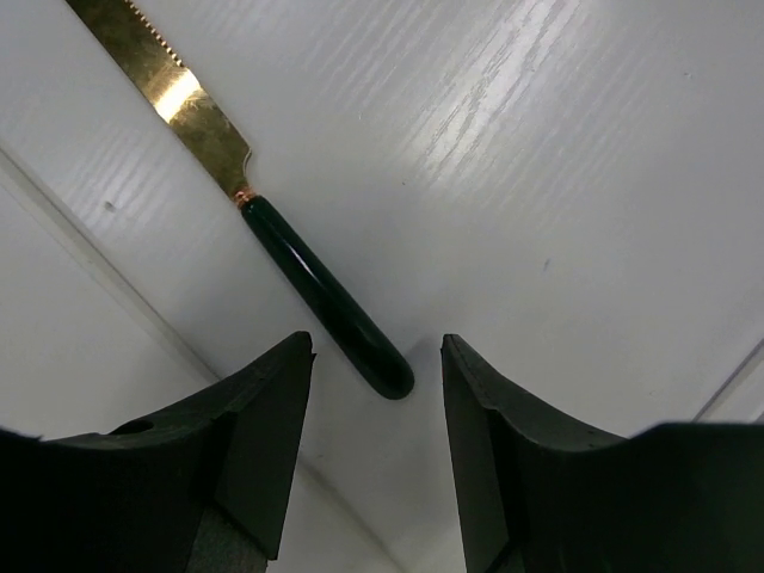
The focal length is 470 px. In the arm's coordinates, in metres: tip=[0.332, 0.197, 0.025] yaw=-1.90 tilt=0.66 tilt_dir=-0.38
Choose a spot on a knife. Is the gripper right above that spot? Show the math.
Knife: at (117, 24)
Where the gripper would land: (374, 337)
Offset right in the picture ≈ -0.078 m
Offset up in the picture ≈ 0.098 m
Picture right, in the arm's axes = (cos(yaw), sin(yaw)) = (cos(-1.90), sin(-1.90)) = (-0.323, -0.946)
Picture up, in the arm's axes = (-sin(yaw), cos(yaw)) = (0.946, -0.323)
Move = offset right × picture right + offset up × picture up = -0.078 × (-0.323, -0.946) + 0.098 × (0.946, -0.323) = (0.118, 0.042) m
New position = tip + move = (0.332, 0.197) + (0.118, 0.042) = (0.450, 0.239) m
Distance to move = √(0.118² + 0.042²) = 0.125 m
Lined up (within 0.02 m)? 0.125 ≥ 0.02, so no
